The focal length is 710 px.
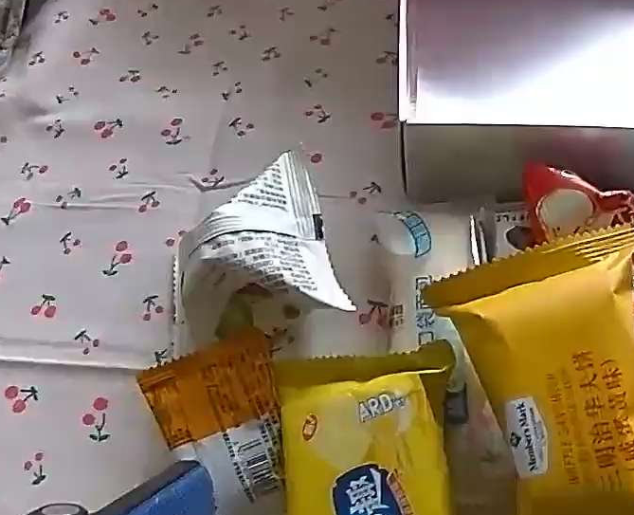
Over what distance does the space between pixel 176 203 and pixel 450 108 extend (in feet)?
0.458

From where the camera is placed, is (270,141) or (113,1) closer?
(270,141)

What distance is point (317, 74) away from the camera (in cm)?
36.9

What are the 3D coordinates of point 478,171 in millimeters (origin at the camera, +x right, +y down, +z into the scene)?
(66, -36, 285)

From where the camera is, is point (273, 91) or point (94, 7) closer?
point (273, 91)

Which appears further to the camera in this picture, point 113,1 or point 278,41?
point 113,1

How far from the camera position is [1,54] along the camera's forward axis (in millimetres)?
399

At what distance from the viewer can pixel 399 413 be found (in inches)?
8.57

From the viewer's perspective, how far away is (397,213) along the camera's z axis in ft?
0.924

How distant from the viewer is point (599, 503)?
0.180 meters

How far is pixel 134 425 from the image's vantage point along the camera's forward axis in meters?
0.265

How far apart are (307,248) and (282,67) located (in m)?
0.158

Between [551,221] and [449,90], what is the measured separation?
0.384 feet

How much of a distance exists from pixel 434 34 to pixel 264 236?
7.41 inches

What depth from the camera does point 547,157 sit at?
0.273m

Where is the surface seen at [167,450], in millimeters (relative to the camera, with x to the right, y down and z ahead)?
(-58, 72, 257)

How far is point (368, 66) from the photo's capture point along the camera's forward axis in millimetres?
367

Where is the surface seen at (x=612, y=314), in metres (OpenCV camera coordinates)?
(0.088, 0.017, 0.199)

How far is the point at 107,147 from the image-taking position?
361mm

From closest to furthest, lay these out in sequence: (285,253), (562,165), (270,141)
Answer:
(285,253)
(562,165)
(270,141)

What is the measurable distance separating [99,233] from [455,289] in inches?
7.10

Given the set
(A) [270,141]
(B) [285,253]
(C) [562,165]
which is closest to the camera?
(B) [285,253]

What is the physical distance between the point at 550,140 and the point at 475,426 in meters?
0.117
